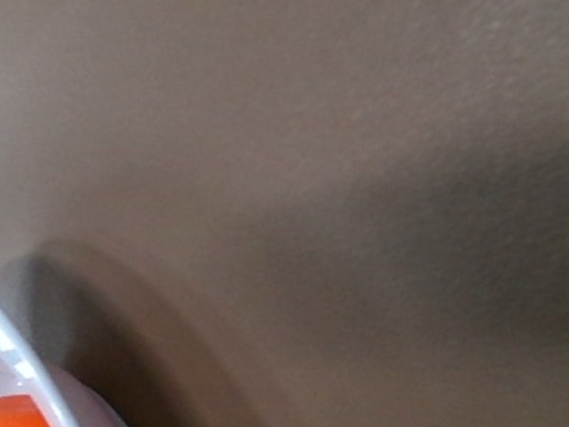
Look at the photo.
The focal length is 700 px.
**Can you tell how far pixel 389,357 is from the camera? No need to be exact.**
0.12 metres

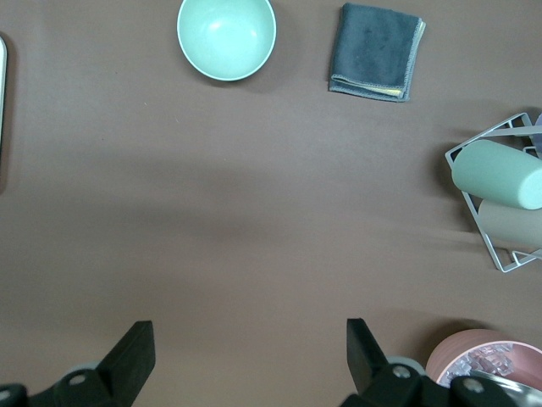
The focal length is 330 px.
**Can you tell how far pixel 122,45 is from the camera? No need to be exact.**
0.50 metres

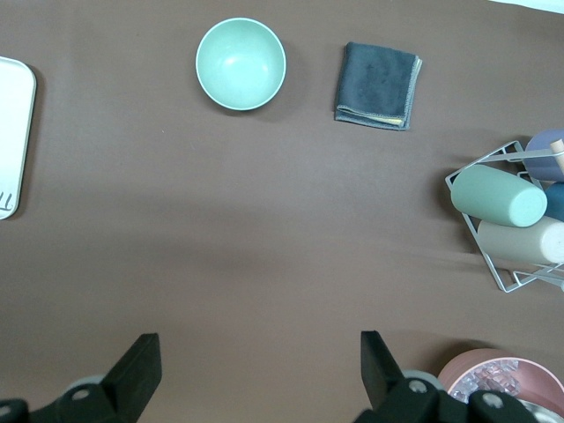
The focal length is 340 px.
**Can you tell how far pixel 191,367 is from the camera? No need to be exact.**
0.61 metres

